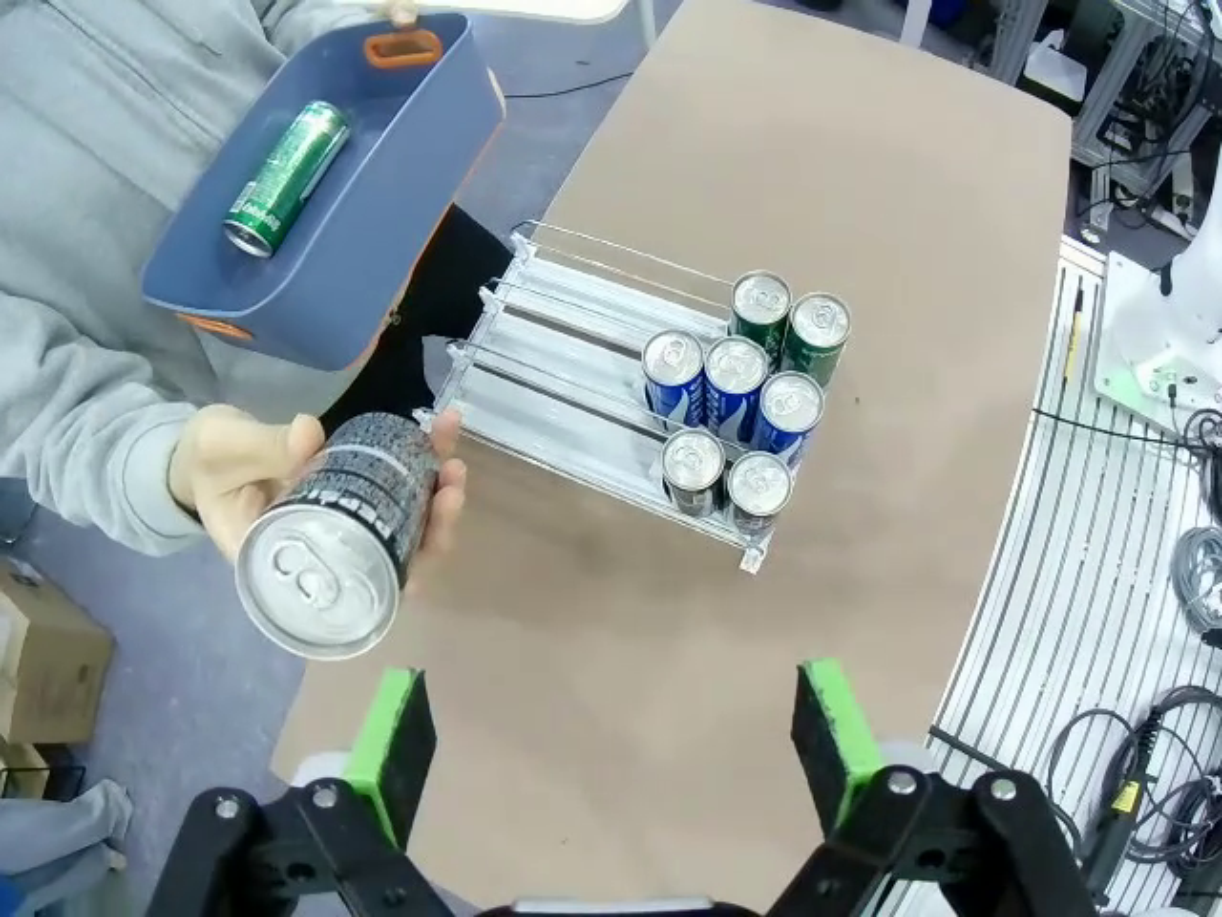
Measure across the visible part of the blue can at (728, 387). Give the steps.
Physical size ≈ 4.4 cm
Edge pixels: (707, 382), (759, 395)
Apparent size = √((759 − 707)² + (395 − 382)²) = 54 px
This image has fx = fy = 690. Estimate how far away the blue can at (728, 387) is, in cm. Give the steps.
Depth = focal length × physical size / apparent size = 690 × 4.4 / 54 = 56.2 cm
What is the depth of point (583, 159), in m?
0.790
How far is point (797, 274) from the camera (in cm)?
71.4
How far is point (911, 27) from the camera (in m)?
1.475
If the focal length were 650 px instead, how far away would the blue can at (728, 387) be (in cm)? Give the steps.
Depth = focal length × physical size / apparent size = 650 × 4.4 / 54 = 53.0 cm
